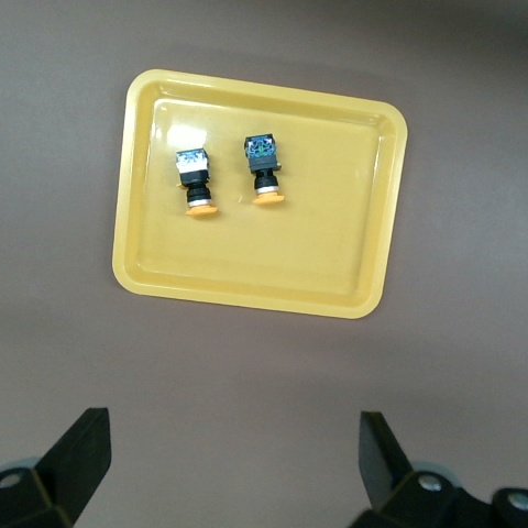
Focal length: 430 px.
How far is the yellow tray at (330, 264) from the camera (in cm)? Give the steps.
Real size ~ 33.8 cm
Edge pixels: (119, 177), (394, 215)
Size in pixels = sqrt((394 - 119)**2 + (215 - 177)**2) = 278 px
Distance from the camera = focal length * real size / size in pixels = 430 * 33.8 / 278 = 52.3 cm
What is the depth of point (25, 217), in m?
0.529
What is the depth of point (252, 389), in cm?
56.6
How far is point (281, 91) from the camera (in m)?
0.501
